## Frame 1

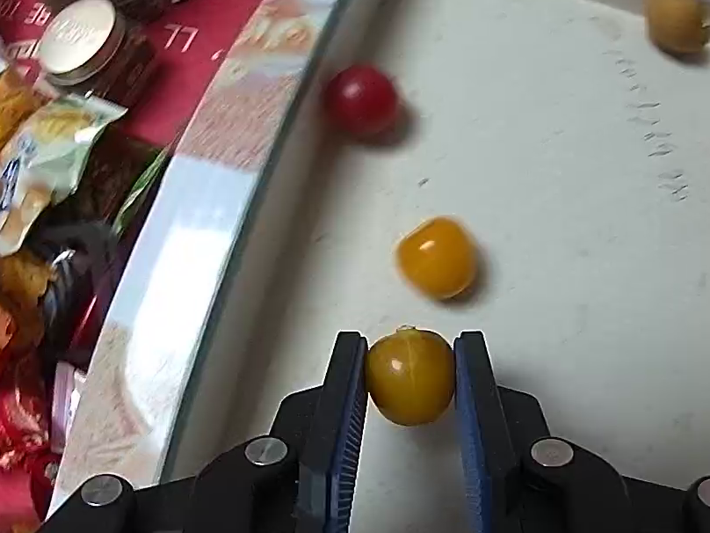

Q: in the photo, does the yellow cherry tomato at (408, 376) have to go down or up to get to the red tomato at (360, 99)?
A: Up.
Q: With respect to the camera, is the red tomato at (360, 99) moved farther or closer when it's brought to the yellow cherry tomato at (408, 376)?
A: Closer.
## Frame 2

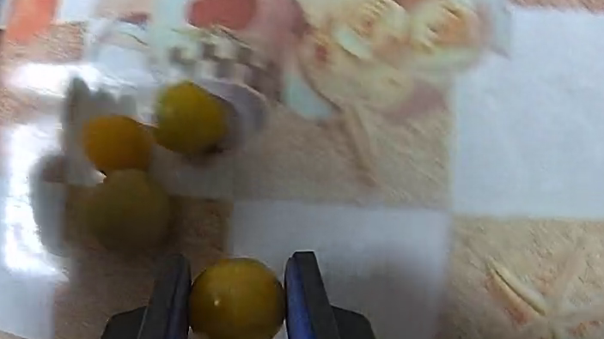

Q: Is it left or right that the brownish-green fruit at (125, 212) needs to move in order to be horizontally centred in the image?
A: Right.
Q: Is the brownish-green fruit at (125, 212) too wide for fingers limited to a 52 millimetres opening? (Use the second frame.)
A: No.
